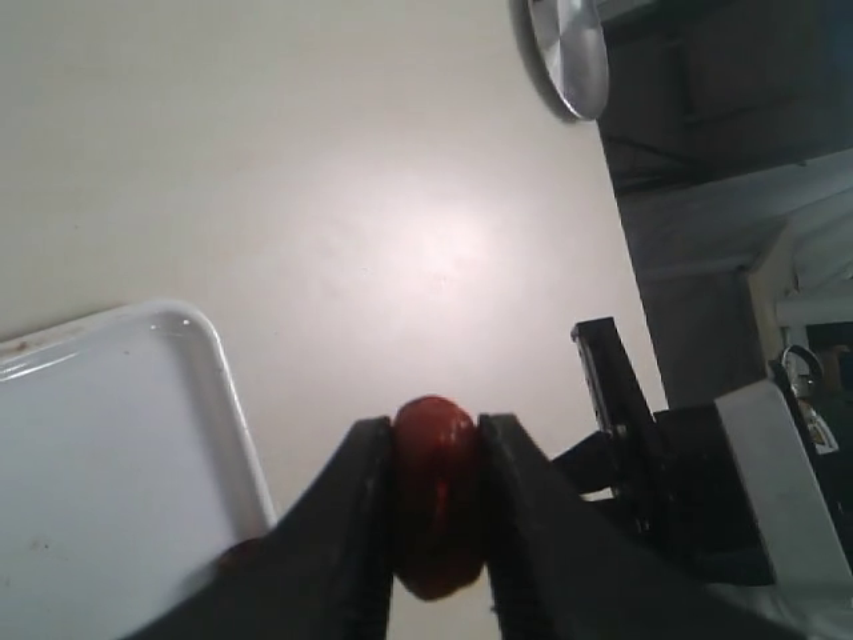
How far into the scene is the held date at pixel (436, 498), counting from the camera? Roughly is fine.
roughly 4 inches
